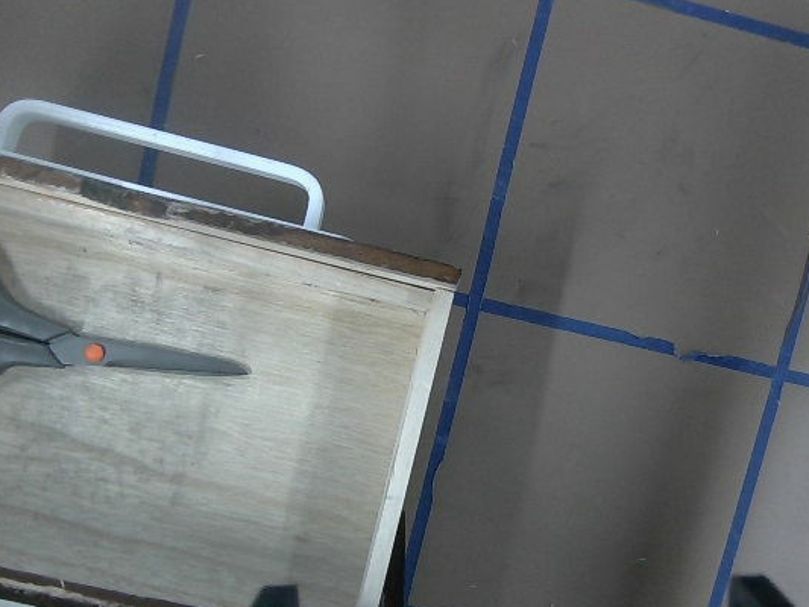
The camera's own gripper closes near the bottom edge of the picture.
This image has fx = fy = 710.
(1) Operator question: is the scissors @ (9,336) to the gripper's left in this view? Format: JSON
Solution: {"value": true}
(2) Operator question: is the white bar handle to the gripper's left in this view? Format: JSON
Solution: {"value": true}
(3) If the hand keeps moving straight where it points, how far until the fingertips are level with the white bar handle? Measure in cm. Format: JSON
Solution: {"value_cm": 20.2}
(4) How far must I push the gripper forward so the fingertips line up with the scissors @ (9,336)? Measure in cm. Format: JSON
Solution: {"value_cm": 21.4}
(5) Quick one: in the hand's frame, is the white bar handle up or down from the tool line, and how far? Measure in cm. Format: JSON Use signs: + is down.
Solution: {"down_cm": -15.0}
